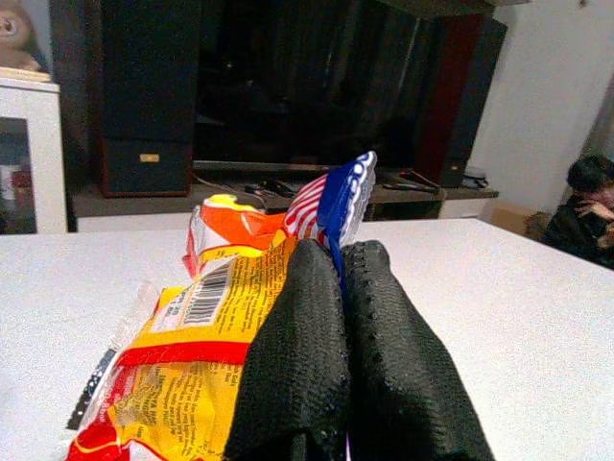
How much distance separates the camera from the surface at (x=88, y=123)? Tell me briefly.
=> The surface at (x=88, y=123) has a depth from the camera of 1.031 m.
For the log: distance between the surface at (x=576, y=380) and the surface at (x=88, y=123)? Tell me briefly.
=> A string stretched from the surface at (x=576, y=380) to the surface at (x=88, y=123) would measure 1.158 m.
I'm wondering how far the surface at (x=118, y=156) is from the surface at (x=16, y=384). Tell me briefly.
=> The real-world distance between the surface at (x=16, y=384) and the surface at (x=118, y=156) is approximately 0.789 m.
please estimate depth for the surface at (x=192, y=286)
Tell me briefly.
=> The surface at (x=192, y=286) lies at roughly 0.151 m from the camera.
